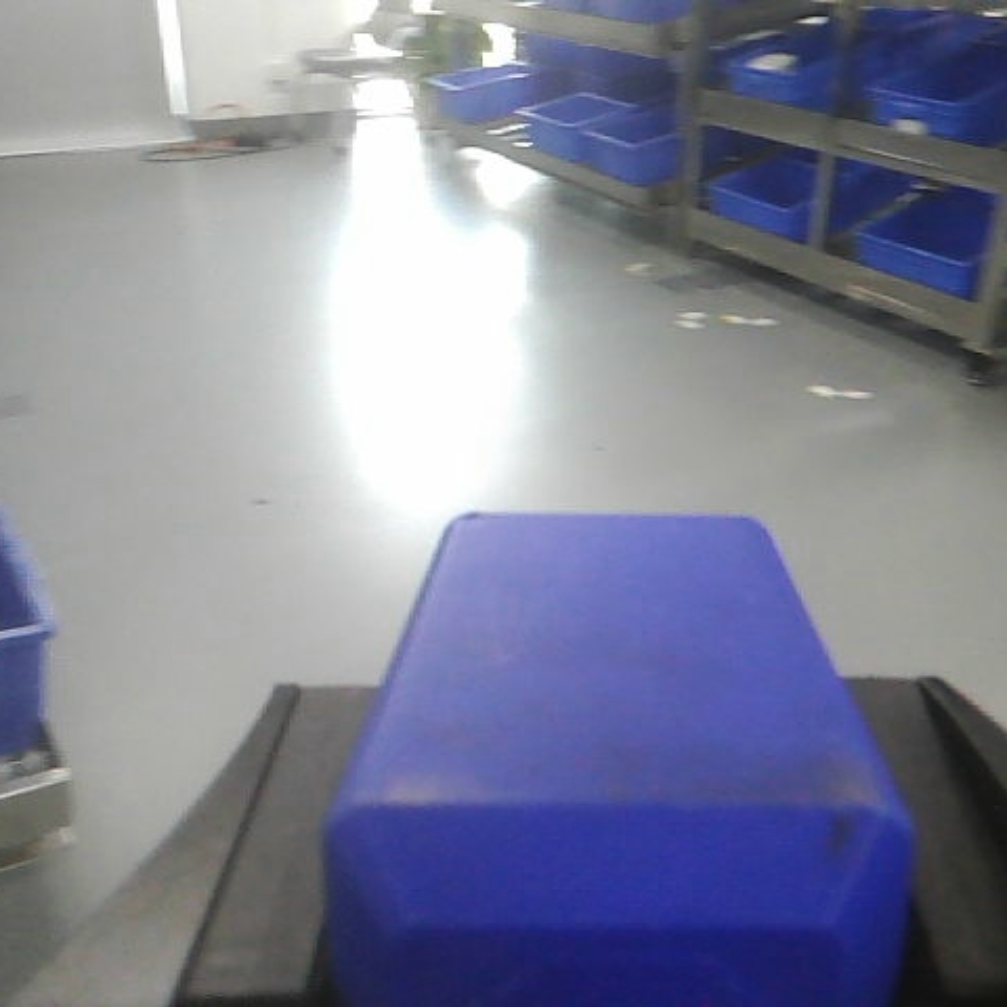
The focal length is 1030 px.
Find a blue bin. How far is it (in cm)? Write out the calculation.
Pixel: (619, 796)
Edge pixels: (351, 761), (882, 761)
Span in the image = 882 - 351 = 531 px
True span ≈ 3.9 cm
Distance from the camera = focal length * true span / span in the image = 1030 * 3.9 / 531 = 7.6 cm
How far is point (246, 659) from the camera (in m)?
1.697
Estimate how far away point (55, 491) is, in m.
2.128
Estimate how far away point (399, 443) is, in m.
2.360
